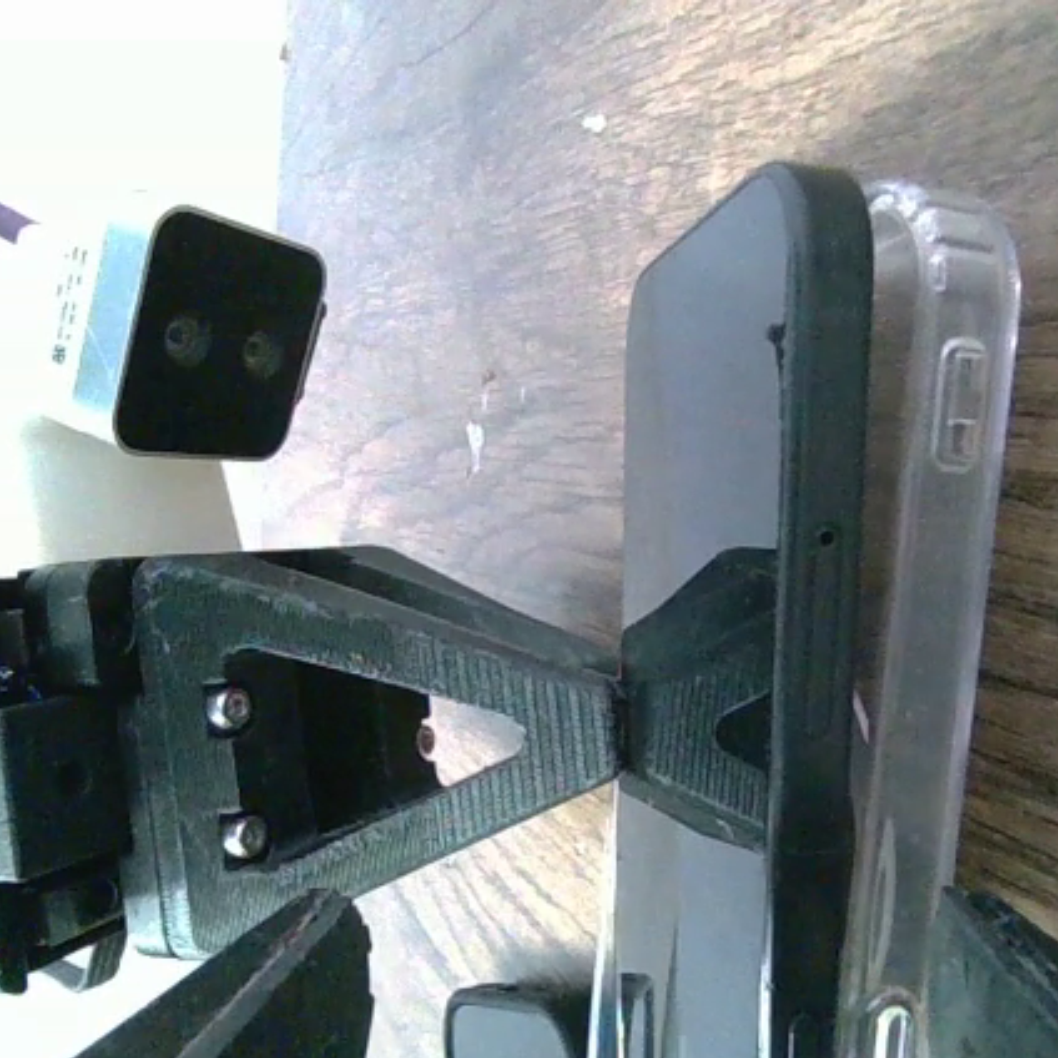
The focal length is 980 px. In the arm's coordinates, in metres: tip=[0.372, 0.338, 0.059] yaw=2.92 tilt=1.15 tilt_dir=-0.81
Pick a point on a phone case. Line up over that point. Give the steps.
Phone case: pixel (944, 338)
Spot straight below the gripper: (765, 934)
Gap right in the image ≈ 0.022 m
Gap up in the image ≈ 0.059 m
Image right, in the arm's axes = (cos(yaw), sin(yaw)) = (cos(2.92), sin(2.92)) = (-0.976, 0.220)
Image up, in the arm's axes = (-sin(yaw), cos(yaw)) = (-0.220, -0.976)
Move = gap right * image right + gap up * image up = 0.022 * (-0.976, 0.220) + 0.059 * (-0.220, -0.976) = (-0.034, -0.053) m
New position = tip + move = (0.372, 0.338) + (-0.034, -0.053) = (0.338, 0.285) m
Distance to move = sqrt((-0.034)^2 + (-0.053)^2) = 0.063 m
Lined up already (within 0.02 m)? 0.063 >= 0.02, so no
